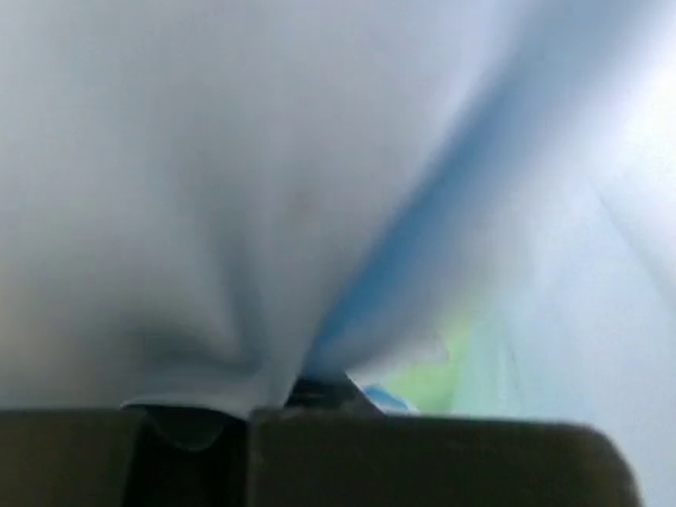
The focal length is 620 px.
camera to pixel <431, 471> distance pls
3.3 cm
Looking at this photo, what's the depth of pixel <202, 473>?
4.9 cm
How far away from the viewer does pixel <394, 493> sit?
3.2 cm
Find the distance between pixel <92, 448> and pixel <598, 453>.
2.8 cm
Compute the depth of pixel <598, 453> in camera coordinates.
3.5 cm
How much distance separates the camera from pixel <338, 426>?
3.5 cm
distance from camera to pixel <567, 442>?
3.6 cm
